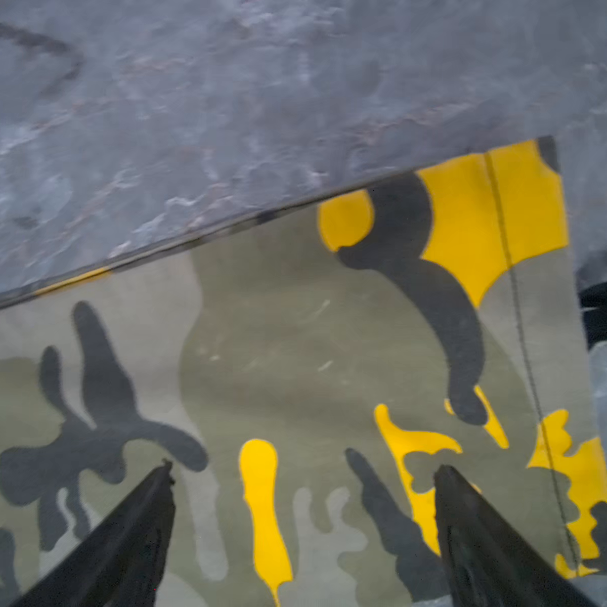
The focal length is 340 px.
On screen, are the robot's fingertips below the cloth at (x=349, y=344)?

Yes.

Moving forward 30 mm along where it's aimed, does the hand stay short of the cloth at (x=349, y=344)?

Yes.

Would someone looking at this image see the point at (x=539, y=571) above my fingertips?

No.

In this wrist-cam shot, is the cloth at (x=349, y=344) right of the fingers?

Yes.

